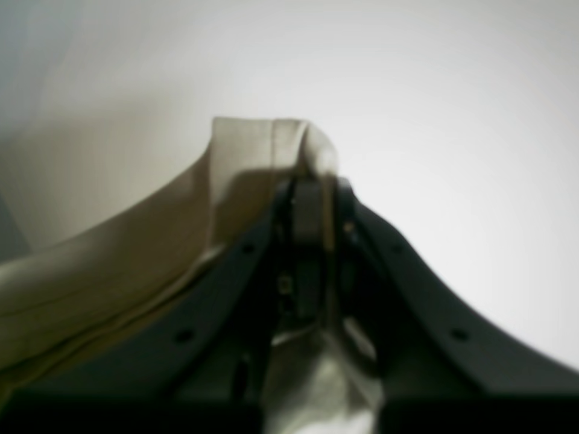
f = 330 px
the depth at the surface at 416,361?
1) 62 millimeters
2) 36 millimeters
1)

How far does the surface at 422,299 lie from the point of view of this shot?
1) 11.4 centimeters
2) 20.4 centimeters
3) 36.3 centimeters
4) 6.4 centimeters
4)

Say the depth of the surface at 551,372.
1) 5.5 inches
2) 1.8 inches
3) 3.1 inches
2)

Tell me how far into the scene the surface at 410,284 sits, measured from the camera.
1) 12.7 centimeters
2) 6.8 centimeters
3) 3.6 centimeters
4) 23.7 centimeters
2)

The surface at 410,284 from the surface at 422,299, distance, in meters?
0.005 meters

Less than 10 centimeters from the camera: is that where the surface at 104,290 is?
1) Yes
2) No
2)

